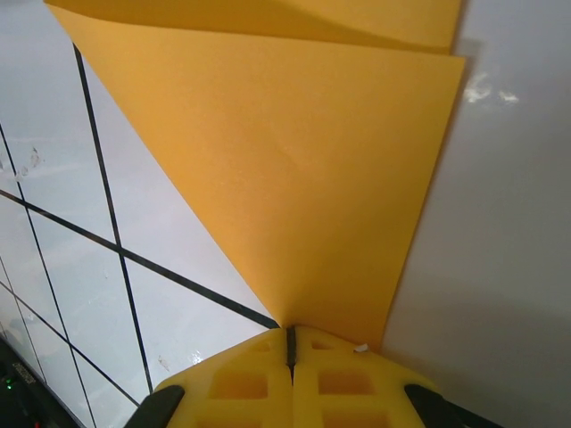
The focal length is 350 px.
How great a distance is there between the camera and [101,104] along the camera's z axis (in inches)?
4.58

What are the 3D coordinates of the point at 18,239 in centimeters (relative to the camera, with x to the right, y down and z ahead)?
(-17.6, 1.4, 23.0)

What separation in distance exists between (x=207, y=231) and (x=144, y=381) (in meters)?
0.115

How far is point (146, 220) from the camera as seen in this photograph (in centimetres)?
12.2

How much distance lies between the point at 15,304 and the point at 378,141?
1.176ft

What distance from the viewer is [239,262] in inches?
3.75

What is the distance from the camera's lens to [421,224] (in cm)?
6.4

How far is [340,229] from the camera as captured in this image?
0.236ft

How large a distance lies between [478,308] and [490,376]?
1.4cm

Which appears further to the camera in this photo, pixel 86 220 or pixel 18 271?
pixel 18 271

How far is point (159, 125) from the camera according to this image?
0.304ft

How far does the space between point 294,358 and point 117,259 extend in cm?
10.4

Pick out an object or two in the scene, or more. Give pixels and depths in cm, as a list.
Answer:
- paper (303, 178): 7.2 cm

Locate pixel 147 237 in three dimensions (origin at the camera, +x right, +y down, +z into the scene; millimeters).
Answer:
(-49, 7, 125)

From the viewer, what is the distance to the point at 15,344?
36.6cm

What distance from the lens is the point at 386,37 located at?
0.056 meters

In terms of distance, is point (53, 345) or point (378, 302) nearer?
point (378, 302)

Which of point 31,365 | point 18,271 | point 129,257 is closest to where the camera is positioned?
point 129,257
